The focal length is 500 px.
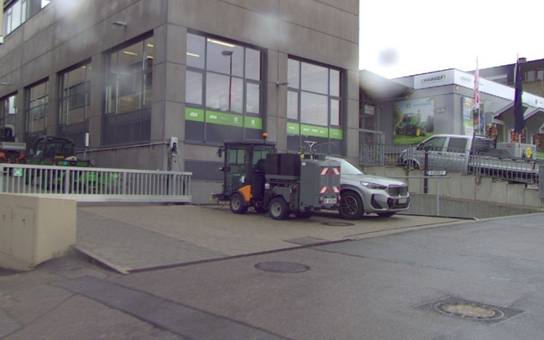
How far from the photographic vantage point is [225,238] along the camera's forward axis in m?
9.49

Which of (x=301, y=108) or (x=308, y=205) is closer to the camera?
(x=308, y=205)

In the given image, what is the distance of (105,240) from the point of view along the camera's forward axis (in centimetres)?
848

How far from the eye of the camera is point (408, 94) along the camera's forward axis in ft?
105

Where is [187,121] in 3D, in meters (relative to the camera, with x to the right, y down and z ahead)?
(-2.73, -1.51, 15.97)

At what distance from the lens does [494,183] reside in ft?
61.7

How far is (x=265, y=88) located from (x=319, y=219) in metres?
6.92

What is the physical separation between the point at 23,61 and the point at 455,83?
23905 mm

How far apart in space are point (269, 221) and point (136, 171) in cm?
439

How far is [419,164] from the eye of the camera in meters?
20.8

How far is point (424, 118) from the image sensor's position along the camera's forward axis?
3122cm

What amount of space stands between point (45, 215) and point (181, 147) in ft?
26.8

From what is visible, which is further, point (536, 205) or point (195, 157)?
point (536, 205)

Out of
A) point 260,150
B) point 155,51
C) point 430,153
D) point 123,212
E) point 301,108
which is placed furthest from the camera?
point 430,153

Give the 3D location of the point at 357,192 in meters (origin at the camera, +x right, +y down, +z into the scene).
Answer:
(2.07, 0.53, 13.10)

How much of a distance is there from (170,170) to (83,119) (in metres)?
6.73

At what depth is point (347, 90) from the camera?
71.6 feet

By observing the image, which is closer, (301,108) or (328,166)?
(328,166)

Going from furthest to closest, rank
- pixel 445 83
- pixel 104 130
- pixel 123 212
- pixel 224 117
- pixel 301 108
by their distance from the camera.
pixel 445 83 > pixel 301 108 > pixel 104 130 > pixel 224 117 > pixel 123 212

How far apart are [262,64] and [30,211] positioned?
40.3ft

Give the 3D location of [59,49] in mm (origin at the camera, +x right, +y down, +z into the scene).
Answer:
(-9525, -5228, 21300)

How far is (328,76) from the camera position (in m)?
21.3

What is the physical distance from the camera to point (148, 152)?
51.6ft
